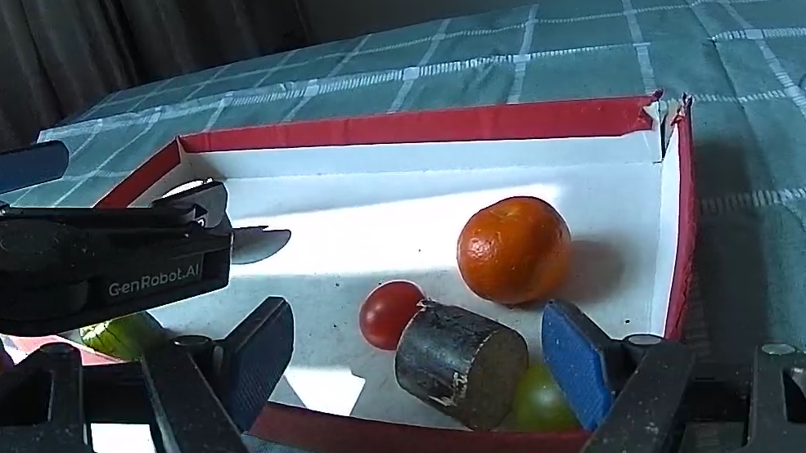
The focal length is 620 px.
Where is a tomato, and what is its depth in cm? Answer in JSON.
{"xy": [390, 306], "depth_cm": 22.1}
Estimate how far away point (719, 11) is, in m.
0.465
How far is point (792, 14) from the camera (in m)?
0.423
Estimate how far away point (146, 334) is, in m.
0.244
